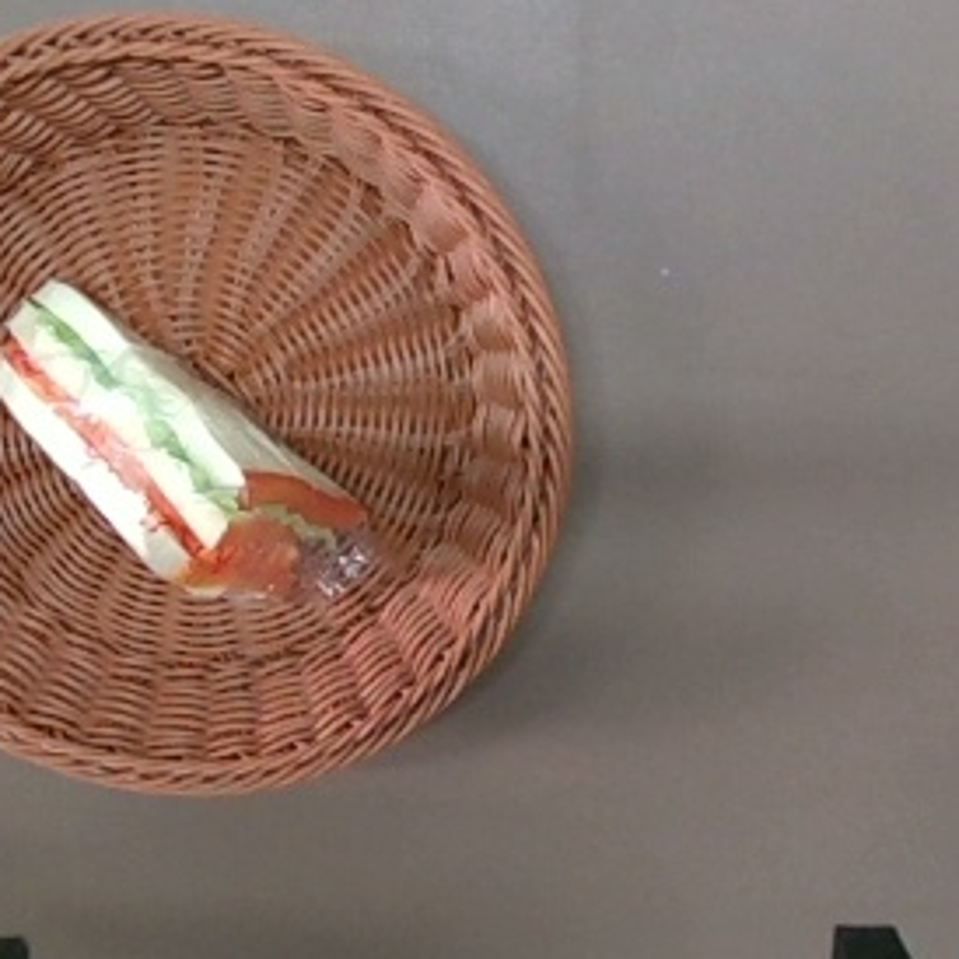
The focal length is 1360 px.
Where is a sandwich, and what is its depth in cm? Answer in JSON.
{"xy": [180, 446], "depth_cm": 45.4}
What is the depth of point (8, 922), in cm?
60.4
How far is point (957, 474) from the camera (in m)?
0.558
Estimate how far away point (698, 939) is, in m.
0.603
